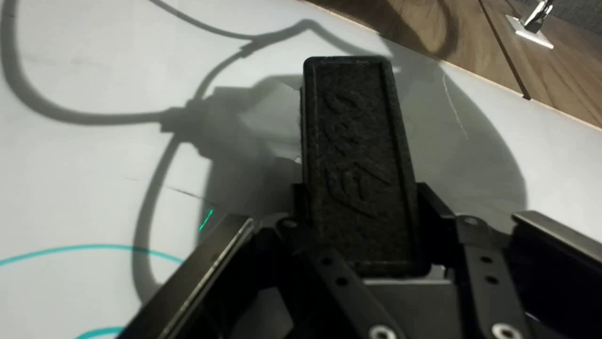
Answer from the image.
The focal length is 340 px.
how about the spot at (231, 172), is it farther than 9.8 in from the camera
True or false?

false

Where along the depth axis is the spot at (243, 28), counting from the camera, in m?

Looks like 0.322 m.

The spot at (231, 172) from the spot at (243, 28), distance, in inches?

I'd say 7.5 in.

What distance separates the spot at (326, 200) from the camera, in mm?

Close to 144 mm.

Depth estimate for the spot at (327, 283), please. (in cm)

Roughly 8.5 cm.

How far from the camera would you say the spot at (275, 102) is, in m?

It's about 0.251 m away.

